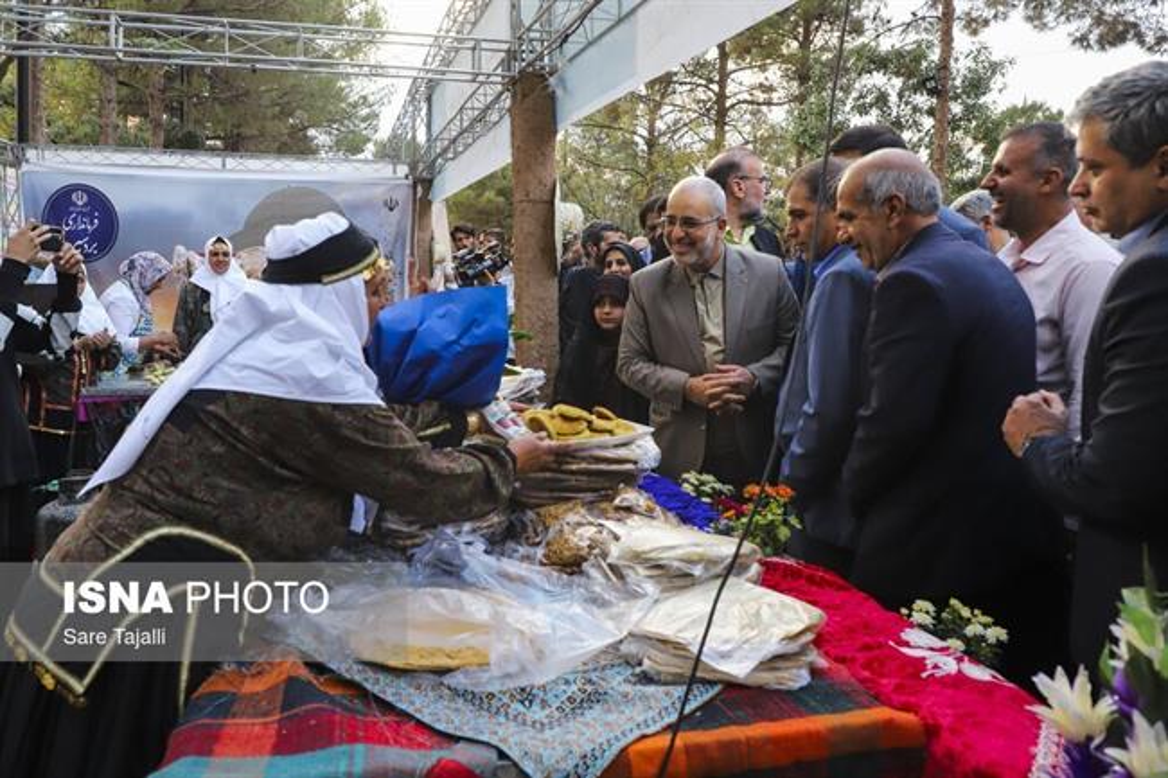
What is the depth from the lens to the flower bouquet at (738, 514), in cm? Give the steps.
Edge pixels: (678, 481), (793, 498)
Actual span parallel to the image plane: about 30.5 cm
Span in pixels = sqrt((793 - 678)^2 + (498 - 481)^2) = 116 px
Focal length: about 940 px
Distance from the camera = focal length * actual span / span in pixels = 940 * 30.5 / 116 = 247.2 cm
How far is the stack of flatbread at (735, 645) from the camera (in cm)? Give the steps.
Edge pixels: (622, 644), (817, 656)
Actual span parallel to the image plane: about 35.0 cm
Span in pixels = sqrt((817 - 622)^2 + (656 - 644)^2) = 195 px
Distance from the camera = focal length * actual span / span in pixels = 940 * 35.0 / 195 = 168.7 cm
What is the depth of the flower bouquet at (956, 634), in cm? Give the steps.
Edge pixels: (902, 609), (999, 657)
Actual span parallel to the image plane: about 22.8 cm
Span in pixels = sqrt((999 - 902)^2 + (657 - 609)^2) = 108 px
Distance from the camera = focal length * actual span / span in pixels = 940 * 22.8 / 108 = 198.4 cm
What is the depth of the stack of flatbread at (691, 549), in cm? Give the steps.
Edge pixels: (607, 546), (755, 572)
Actual span parallel to the image plane: about 31.3 cm
Span in pixels = sqrt((755 - 607)^2 + (572 - 546)^2) = 150 px
Distance from the camera = focal length * actual span / span in pixels = 940 * 31.3 / 150 = 196.1 cm
